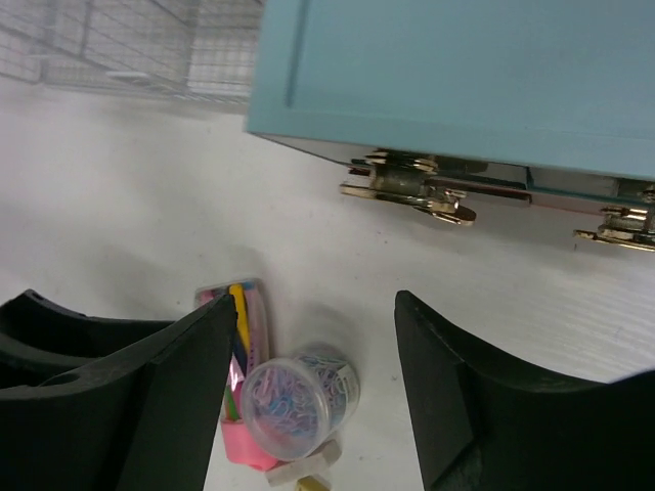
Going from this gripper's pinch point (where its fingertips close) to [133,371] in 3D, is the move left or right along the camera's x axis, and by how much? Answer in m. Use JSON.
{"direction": "left", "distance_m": 0.033}

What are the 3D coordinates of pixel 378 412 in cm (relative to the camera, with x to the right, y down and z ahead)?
(3.2, 10.8, 26.5)

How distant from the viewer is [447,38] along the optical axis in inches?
3.82

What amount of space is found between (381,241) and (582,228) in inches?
4.41

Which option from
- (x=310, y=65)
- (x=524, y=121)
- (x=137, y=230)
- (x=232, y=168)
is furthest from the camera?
(x=137, y=230)

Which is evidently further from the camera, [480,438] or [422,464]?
[422,464]

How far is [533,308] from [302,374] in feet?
0.442

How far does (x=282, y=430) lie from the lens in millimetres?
240

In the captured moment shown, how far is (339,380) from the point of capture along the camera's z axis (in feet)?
0.831

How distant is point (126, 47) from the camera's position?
369 millimetres

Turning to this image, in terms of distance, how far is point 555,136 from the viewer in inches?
3.41

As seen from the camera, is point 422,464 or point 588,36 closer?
point 588,36

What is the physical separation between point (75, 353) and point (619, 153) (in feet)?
1.028

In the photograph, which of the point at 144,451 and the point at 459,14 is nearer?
the point at 144,451

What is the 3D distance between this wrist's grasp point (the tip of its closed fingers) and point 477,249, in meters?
0.126

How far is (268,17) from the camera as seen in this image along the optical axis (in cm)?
11.8

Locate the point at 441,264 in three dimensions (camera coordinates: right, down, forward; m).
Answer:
(0.067, 0.010, 0.244)

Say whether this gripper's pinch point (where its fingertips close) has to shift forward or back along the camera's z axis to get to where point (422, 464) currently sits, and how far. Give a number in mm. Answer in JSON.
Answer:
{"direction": "back", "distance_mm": 40}

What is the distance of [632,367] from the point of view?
0.201 metres

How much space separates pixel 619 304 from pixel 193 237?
0.972 feet

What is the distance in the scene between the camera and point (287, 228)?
0.965 ft

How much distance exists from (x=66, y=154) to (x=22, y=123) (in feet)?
0.316

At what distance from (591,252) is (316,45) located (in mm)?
178

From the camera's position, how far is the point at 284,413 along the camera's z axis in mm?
240

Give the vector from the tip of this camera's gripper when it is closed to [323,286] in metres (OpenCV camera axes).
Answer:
(0.001, 0.007, 0.132)

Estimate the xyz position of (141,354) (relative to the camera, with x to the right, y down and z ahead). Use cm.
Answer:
(-4.2, 2.4, 9.0)

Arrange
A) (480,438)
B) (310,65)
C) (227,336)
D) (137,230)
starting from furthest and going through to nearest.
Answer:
(137,230), (227,336), (310,65), (480,438)
